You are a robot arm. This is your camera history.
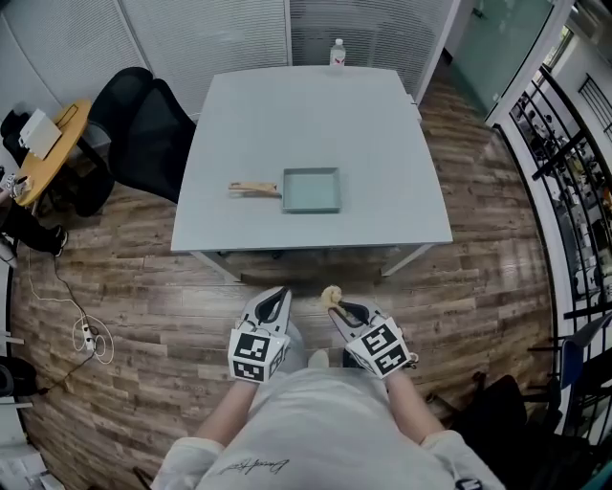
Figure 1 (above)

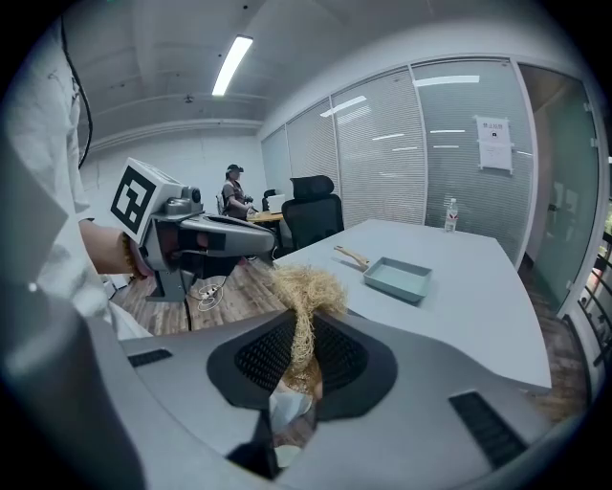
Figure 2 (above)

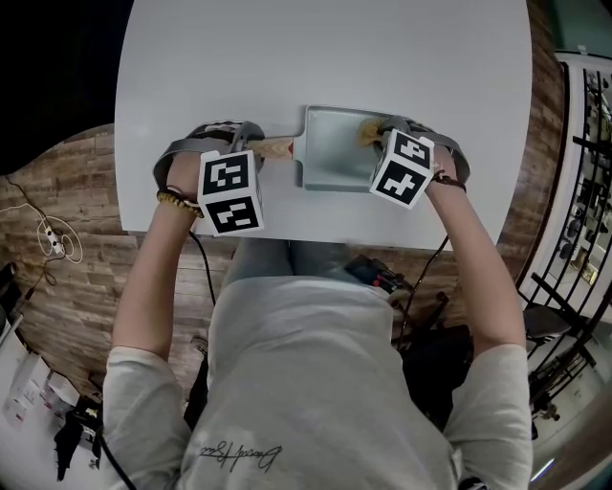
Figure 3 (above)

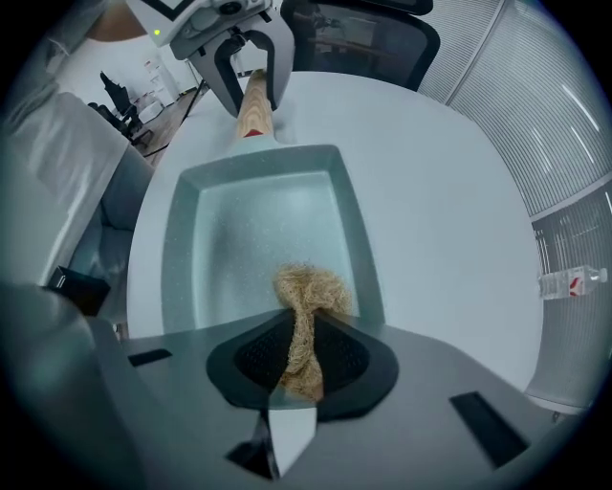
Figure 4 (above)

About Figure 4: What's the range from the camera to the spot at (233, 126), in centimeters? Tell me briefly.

Approximately 15.3 cm.

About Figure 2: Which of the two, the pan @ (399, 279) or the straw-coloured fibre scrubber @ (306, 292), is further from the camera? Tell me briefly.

The pan, it's more distant.

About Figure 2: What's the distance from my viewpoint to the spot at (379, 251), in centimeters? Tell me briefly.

Roughly 55.3 cm.

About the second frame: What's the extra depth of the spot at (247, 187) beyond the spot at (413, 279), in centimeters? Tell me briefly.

Just about 232.1 cm.

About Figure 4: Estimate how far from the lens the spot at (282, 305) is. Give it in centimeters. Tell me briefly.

11.5 cm or so.

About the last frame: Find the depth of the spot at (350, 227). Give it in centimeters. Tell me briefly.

Estimated at 11.0 cm.

